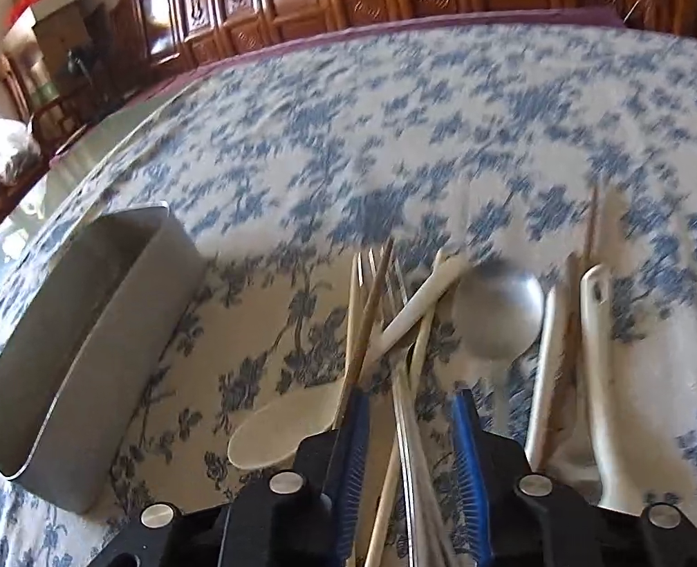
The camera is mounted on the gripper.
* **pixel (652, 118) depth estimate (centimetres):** 27.9
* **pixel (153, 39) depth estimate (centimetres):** 154.3
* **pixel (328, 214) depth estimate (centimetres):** 30.1
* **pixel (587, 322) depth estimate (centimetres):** 17.3
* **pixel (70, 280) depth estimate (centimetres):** 29.8
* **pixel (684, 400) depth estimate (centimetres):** 13.7
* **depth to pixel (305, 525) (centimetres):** 6.9
